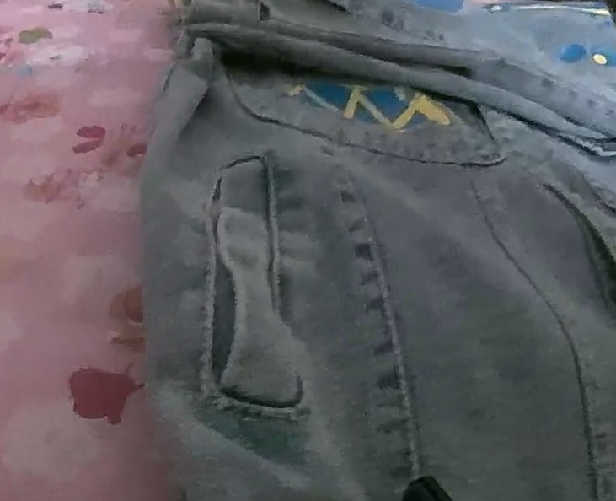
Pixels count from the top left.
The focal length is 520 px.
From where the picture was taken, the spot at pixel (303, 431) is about 10.2 cm away.
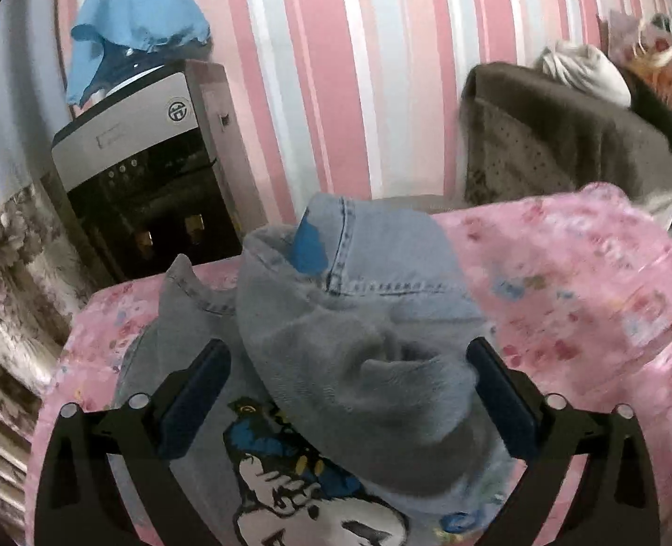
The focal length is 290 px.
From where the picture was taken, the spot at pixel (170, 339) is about 20.5 cm away.
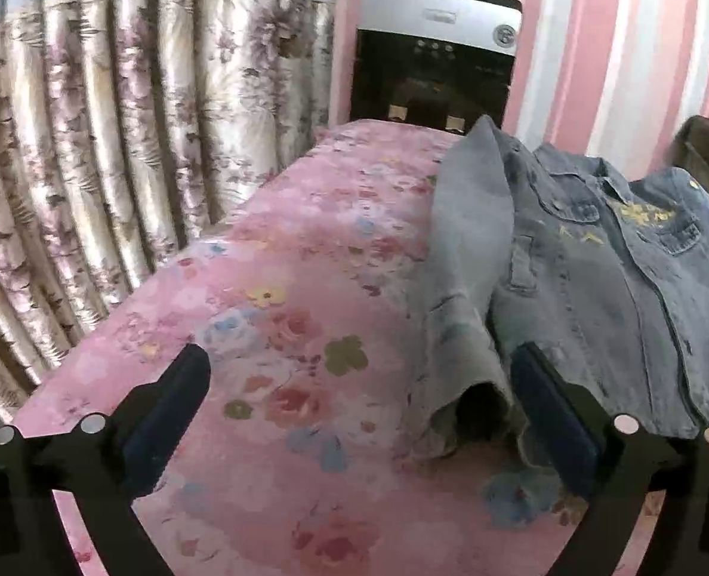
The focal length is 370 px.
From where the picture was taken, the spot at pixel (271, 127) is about 59.2 cm away.
